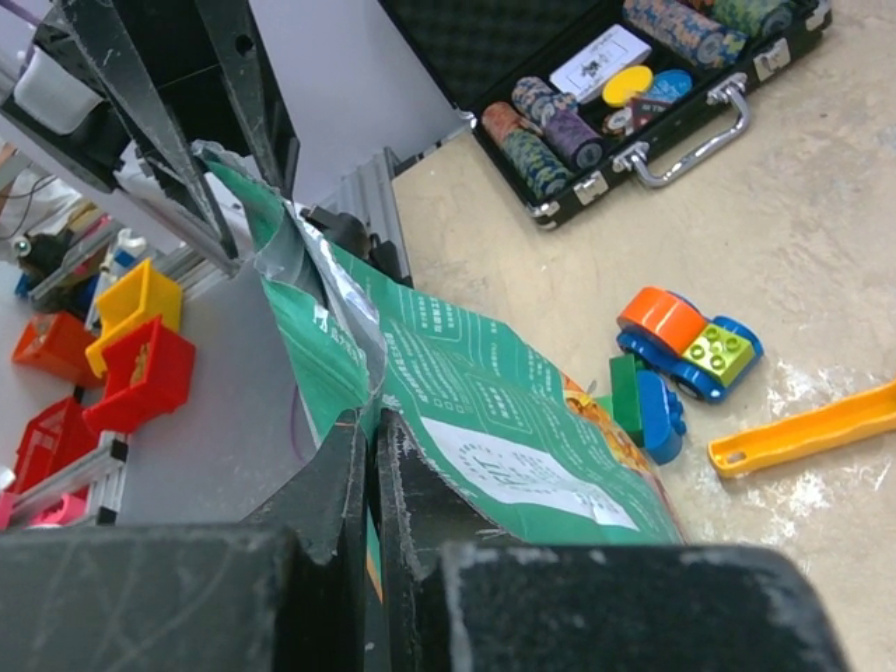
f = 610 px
- Suppose the toy car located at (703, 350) gets nudged to the right in the picture; would it end up more centred?
- no
- To approach the toy car, should a gripper at the image's centre head left or right in the picture?
- right
